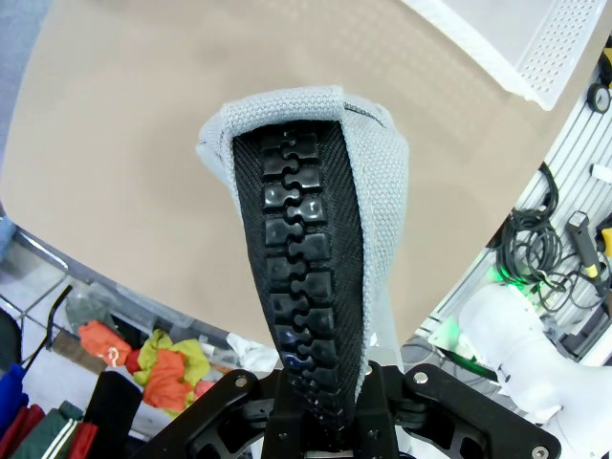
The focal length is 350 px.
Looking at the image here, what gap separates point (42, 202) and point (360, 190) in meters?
0.426

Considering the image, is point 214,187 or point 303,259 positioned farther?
point 214,187

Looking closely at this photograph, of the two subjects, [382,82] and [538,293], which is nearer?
[382,82]

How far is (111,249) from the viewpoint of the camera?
370mm

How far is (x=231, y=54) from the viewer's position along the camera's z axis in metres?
0.293

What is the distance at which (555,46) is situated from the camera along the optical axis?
264mm

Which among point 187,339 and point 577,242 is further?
point 187,339

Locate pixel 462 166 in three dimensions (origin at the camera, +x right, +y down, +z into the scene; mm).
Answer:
(175, -78, 361)

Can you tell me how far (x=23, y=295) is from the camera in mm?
1432

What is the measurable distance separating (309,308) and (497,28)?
1.264 feet

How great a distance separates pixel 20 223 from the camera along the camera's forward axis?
1.122ft

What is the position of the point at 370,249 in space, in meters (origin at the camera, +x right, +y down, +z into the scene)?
(0.014, 0.003, 0.075)

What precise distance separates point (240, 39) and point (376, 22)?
131 millimetres

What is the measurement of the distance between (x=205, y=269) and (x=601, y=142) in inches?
29.57

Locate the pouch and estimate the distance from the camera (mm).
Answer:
[307, 238], 68 mm

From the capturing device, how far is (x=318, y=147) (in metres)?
0.069

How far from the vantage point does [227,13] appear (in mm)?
274

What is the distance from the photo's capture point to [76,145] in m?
0.312
